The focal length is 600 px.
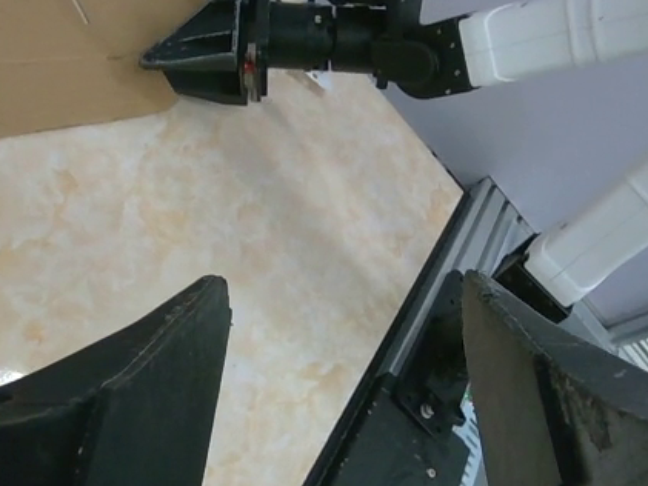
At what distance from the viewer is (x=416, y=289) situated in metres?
0.633

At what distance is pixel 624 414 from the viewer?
0.064 m

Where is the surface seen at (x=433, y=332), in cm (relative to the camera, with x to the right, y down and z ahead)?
(10.8, 8.9, 59.9)

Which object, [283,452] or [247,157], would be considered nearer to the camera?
[283,452]

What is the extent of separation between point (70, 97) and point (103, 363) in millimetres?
422

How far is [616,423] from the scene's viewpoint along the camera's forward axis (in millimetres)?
63

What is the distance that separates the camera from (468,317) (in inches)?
5.50

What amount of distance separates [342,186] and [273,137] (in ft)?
0.297

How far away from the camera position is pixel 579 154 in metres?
0.759

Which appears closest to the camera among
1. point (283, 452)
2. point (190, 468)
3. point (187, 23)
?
point (190, 468)

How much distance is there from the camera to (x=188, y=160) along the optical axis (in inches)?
19.98

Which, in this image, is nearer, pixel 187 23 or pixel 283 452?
pixel 283 452

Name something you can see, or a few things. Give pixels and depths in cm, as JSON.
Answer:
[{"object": "sheet", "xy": [8, 9], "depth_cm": 45.4}]

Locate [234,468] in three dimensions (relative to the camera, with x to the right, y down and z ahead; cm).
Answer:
(-6.1, 15.4, 42.1)

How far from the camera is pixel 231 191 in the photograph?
0.524 metres

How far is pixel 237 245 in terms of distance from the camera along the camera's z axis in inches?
19.86

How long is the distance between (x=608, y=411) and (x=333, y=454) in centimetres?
44.3

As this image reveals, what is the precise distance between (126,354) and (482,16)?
1.348 feet
